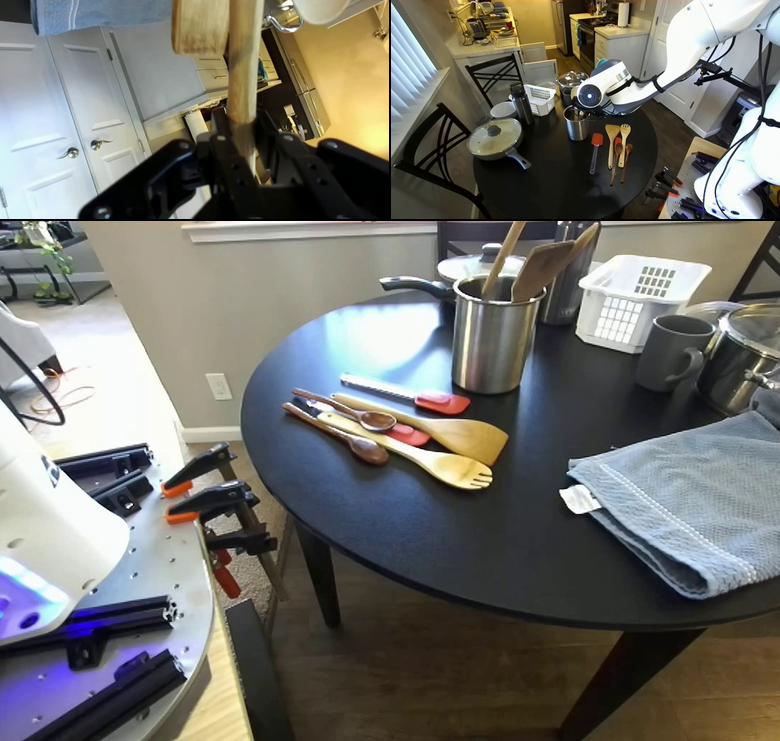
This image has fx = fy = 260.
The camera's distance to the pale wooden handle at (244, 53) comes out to 14 centimetres.
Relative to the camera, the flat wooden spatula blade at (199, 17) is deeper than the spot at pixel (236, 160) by 7 centimetres.
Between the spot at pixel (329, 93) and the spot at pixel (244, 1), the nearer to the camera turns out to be the spot at pixel (244, 1).
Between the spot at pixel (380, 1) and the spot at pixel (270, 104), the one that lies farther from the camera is the spot at pixel (270, 104).
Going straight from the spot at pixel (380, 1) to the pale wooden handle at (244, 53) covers 228 centimetres.
